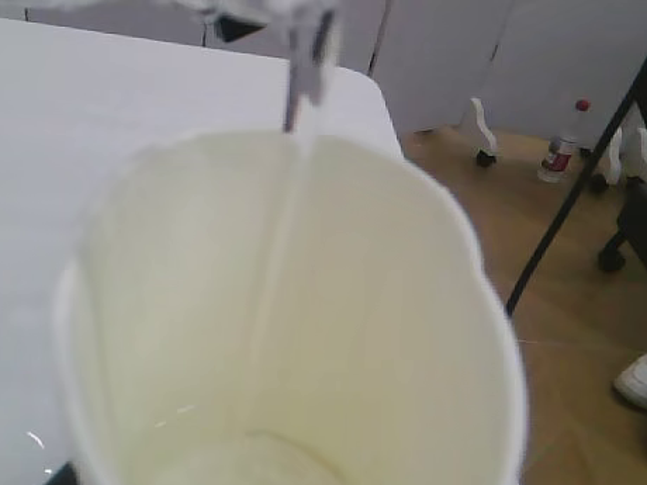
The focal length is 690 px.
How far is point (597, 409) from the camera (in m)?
1.240
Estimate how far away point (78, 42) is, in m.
0.466
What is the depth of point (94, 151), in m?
0.370
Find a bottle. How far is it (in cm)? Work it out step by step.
Location: (561, 146)
Opposite edges: (547, 182), (580, 99)
Size in the image = sqrt((580 - 547)^2 + (182 - 99)^2) = 89 px
True size: about 24.0 cm
Depth = focal length * true size / size in the image = 690 * 24.0 / 89 = 186.1 cm
